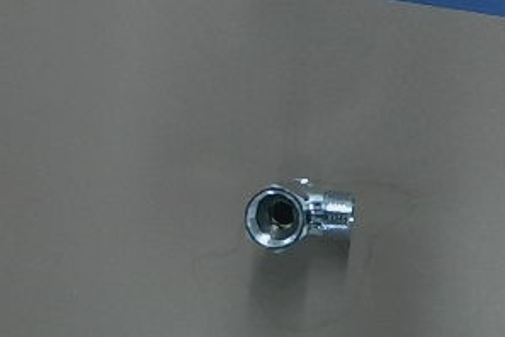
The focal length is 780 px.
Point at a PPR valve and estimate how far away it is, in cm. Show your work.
Pixel: (291, 210)
Endpoints: (245, 224), (353, 201)
Size in the image = √((353 − 245)² + (224 − 201)²) = 110 px
Actual size ≈ 4.7 cm
Distance = focal length × actual size / size in the image = 780 × 4.7 / 110 = 33.3 cm
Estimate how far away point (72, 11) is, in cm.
37.9
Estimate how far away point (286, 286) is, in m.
0.365
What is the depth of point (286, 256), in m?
0.365
